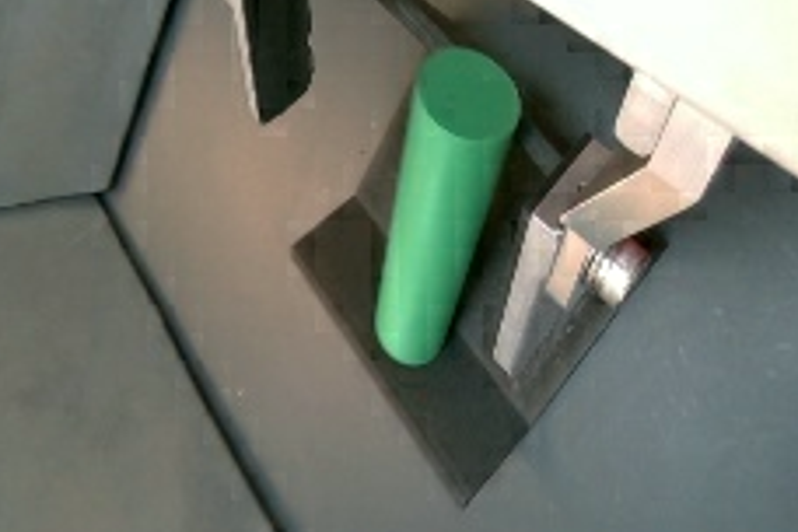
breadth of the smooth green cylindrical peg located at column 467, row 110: 2.9 centimetres.
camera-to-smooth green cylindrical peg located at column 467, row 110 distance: 16.3 centimetres.
